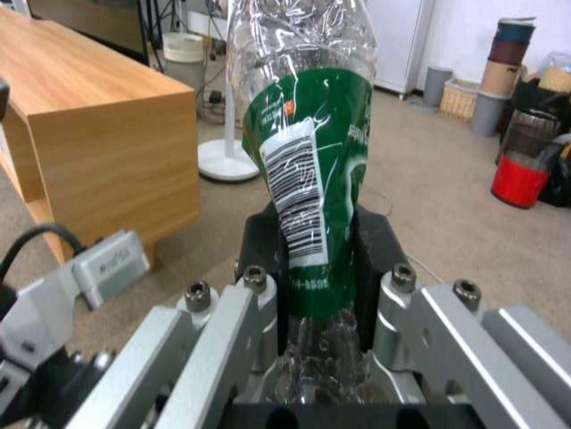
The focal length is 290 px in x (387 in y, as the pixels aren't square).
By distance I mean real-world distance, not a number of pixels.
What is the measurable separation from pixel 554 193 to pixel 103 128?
186.2 centimetres

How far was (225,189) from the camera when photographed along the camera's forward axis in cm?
117.2

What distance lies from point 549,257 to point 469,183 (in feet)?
1.611

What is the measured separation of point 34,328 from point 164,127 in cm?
50.9

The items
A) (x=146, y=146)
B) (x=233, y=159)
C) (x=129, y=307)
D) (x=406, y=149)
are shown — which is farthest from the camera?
(x=406, y=149)

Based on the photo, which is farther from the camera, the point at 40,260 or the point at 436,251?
the point at 436,251

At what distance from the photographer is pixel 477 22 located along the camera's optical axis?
2.568 meters

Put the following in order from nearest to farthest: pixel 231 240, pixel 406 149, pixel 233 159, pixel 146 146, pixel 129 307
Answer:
pixel 146 146 < pixel 129 307 < pixel 231 240 < pixel 233 159 < pixel 406 149

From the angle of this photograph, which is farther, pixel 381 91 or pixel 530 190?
pixel 381 91

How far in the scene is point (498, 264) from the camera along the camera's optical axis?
1027 millimetres

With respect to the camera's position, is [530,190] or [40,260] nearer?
[40,260]

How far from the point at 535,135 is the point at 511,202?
27.4 cm

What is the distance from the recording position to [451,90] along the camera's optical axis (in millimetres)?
2481

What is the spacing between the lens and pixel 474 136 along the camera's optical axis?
7.063ft

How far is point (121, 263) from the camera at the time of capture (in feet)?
0.606

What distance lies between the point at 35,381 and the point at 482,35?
10.902ft

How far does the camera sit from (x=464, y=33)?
264.9cm

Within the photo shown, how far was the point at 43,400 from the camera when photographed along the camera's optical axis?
135 millimetres

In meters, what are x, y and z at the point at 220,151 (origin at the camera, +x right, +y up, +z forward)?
(-0.301, 0.217, 1.312)

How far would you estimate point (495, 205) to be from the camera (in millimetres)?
1361

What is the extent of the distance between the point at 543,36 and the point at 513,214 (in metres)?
1.789

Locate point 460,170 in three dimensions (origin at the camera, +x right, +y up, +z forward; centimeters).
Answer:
(98.8, 19.1, 163.7)

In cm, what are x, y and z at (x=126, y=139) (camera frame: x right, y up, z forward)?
(-30.6, 10.8, 54.8)
